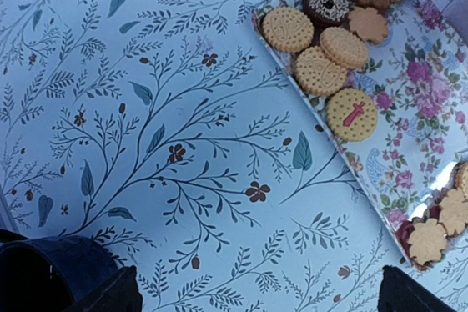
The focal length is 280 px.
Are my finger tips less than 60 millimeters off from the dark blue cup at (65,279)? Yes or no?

No.

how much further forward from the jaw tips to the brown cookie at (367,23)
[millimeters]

Approx. 214 millimeters.

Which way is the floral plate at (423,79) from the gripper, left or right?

Right.

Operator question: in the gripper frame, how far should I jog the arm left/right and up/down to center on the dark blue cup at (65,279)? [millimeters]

119 millimeters left, 46 millimeters down.

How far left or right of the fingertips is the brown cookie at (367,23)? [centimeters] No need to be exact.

11 centimeters right.

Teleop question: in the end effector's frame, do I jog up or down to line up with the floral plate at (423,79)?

Up.

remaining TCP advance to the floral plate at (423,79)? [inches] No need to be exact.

Approx. 8 inches.

